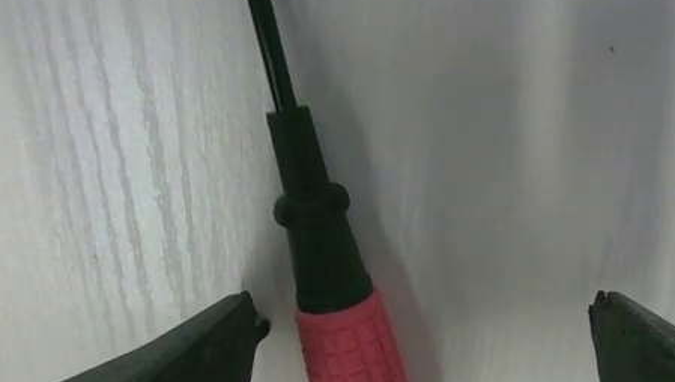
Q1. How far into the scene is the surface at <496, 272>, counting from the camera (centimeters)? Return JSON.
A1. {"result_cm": 14.8}

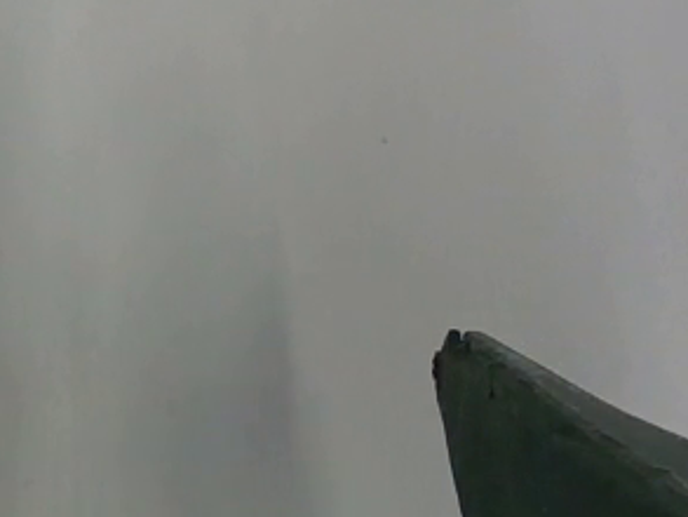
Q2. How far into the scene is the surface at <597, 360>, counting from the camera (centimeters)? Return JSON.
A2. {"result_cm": 24.9}

